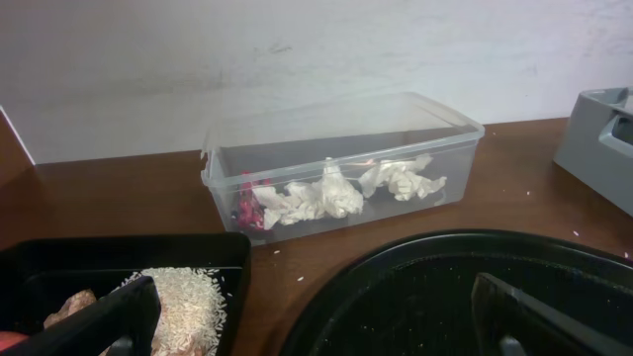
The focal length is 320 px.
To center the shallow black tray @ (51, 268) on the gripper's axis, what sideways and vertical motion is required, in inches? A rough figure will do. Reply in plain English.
Move 12in to the left and 7in down.
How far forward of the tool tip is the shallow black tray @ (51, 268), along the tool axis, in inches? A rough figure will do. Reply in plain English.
Roughly 8in ahead of the tips.
